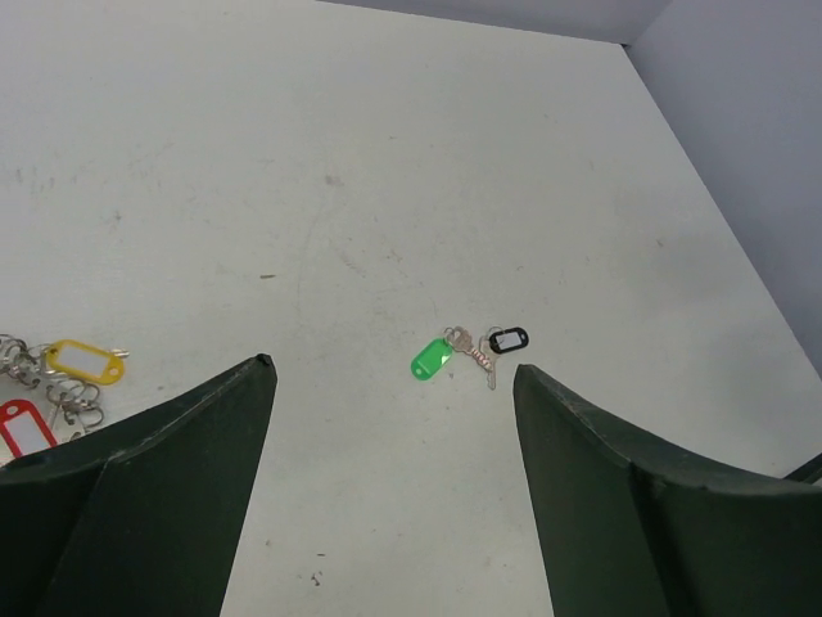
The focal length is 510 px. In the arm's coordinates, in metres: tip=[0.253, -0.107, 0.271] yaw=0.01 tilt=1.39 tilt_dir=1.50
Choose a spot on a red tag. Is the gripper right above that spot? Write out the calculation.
Red tag: at (23, 429)
Going straight down, the gripper lands at: (257, 492)
Offset right in the image ≈ -0.152 m
Offset up in the image ≈ 0.027 m
Image right, in the arm's axes = (cos(yaw), sin(yaw)) = (cos(0.01), sin(0.01)) = (1.000, 0.010)
Image up, in the arm's axes = (-sin(yaw), cos(yaw)) = (-0.010, 1.000)
Move = offset right * image right + offset up * image up = -0.152 * (1.000, 0.010) + 0.027 * (-0.010, 1.000) = (-0.152, 0.025) m
New position = tip + move = (0.253, -0.107) + (-0.152, 0.025) = (0.101, -0.082) m
Distance to move = sqrt((-0.152)^2 + 0.025^2) = 0.154 m
Lined up (within 0.02 m)? 0.154 >= 0.02, so no
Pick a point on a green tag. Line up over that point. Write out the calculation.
Green tag: at (429, 360)
Going straight down, the gripper lands at: (257, 492)
Offset right in the image ≈ 0.134 m
Offset up in the image ≈ 0.123 m
Image right, in the arm's axes = (cos(yaw), sin(yaw)) = (cos(0.01), sin(0.01)) = (1.000, 0.010)
Image up, in the arm's axes = (-sin(yaw), cos(yaw)) = (-0.010, 1.000)
Move = offset right * image right + offset up * image up = 0.134 * (1.000, 0.010) + 0.123 * (-0.010, 1.000) = (0.133, 0.124) m
New position = tip + move = (0.253, -0.107) + (0.133, 0.124) = (0.386, 0.017) m
Distance to move = sqrt(0.133^2 + 0.124^2) = 0.182 m
Lined up already (within 0.02 m)? 0.182 >= 0.02, so no
